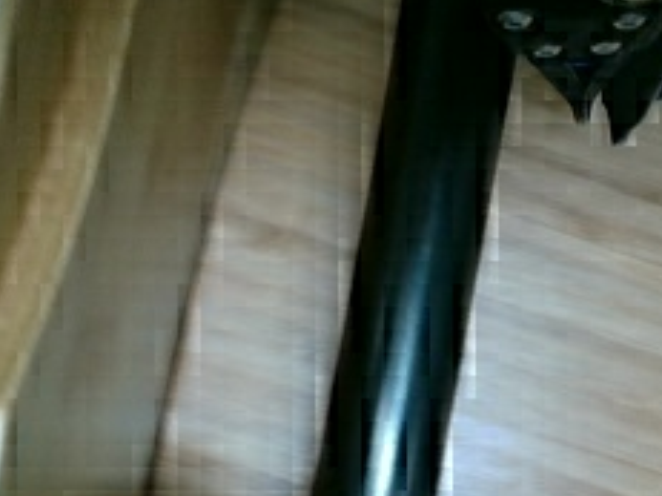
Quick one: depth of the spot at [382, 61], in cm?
22.1
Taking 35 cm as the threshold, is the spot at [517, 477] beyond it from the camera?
no
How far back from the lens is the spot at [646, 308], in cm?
21.8
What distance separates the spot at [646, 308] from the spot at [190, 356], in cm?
11.4
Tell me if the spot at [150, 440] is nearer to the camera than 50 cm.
yes
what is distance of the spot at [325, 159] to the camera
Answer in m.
0.220
